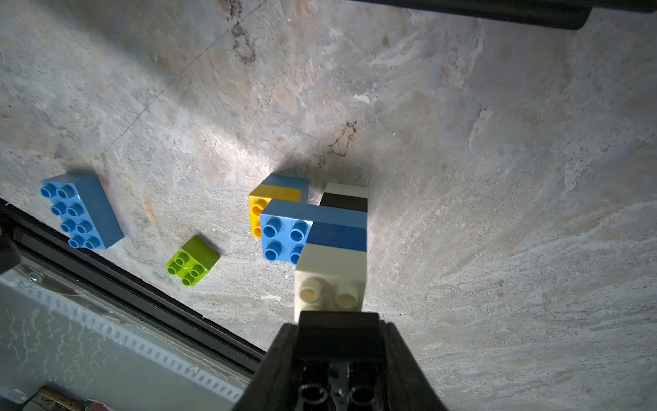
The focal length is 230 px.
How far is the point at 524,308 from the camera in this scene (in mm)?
233

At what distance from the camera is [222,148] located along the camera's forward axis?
18.5cm

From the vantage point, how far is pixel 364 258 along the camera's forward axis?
10.7 cm

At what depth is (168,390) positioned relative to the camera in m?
0.36

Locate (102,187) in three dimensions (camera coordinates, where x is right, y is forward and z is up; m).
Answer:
(-0.213, 0.211, 0.013)

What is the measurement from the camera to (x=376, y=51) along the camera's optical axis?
14.7 centimetres

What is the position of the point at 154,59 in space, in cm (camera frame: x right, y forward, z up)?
(-12.6, 16.1, 9.3)

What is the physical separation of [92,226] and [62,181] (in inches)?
1.59

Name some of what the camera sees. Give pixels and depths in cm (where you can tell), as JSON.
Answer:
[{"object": "black brick", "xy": [337, 338], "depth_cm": 7.3}, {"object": "white brick", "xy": [331, 270]}]

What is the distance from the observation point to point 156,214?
22.1 centimetres

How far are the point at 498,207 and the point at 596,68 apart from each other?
0.319 ft

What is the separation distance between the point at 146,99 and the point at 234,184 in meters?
0.08

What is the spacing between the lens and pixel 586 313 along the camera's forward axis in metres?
0.23

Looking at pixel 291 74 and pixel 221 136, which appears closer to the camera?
pixel 291 74

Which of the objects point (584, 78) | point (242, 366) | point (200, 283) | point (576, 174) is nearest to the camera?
point (584, 78)

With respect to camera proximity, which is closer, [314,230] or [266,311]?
[314,230]

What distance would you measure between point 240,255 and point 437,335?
232 millimetres

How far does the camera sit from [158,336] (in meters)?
0.30
